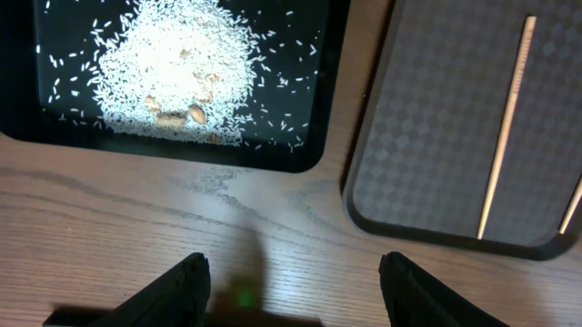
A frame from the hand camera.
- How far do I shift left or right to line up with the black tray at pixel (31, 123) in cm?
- left: 22.9 centimetres
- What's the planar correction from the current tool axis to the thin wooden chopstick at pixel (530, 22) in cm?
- right: 23.8 centimetres and up: 7.1 centimetres
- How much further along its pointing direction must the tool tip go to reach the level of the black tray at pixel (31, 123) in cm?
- 17.4 centimetres
